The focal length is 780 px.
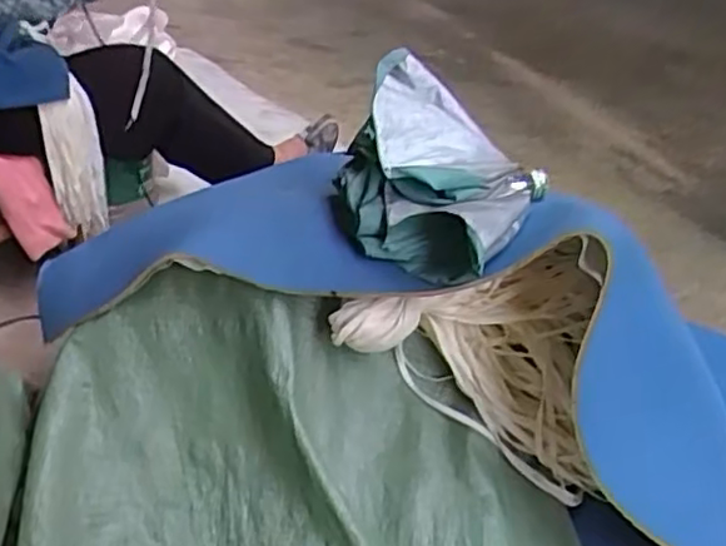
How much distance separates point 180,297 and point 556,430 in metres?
0.469

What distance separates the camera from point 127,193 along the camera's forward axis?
5.289ft

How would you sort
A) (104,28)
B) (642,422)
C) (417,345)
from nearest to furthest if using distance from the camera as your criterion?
(417,345) → (642,422) → (104,28)

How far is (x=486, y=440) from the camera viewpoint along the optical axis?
93.3 cm

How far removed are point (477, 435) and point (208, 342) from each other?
0.338m

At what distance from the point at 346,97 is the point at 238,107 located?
13.54 inches

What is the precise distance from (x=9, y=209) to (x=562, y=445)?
0.863 m

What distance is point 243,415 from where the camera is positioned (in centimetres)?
88.8

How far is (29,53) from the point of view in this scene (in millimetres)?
1155

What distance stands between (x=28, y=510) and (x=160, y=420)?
6.64 inches

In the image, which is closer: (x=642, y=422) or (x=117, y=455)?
(x=117, y=455)

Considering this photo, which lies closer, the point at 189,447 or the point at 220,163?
the point at 189,447

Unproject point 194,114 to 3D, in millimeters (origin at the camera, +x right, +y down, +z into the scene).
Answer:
(-288, -271, 1330)

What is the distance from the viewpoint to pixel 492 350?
0.919m

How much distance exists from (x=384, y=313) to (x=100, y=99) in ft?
2.386

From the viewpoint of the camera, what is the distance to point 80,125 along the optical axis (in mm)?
1185

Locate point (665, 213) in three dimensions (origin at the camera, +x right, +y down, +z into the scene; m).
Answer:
(0.697, -0.137, 1.791)

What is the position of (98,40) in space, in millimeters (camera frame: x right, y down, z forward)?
(-432, -379, 1268)

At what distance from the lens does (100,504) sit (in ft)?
2.846

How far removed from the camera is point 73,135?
1.169 metres

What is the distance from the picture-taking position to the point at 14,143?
1124mm

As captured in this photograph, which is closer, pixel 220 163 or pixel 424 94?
pixel 424 94

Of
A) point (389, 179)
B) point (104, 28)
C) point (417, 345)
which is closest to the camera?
point (389, 179)
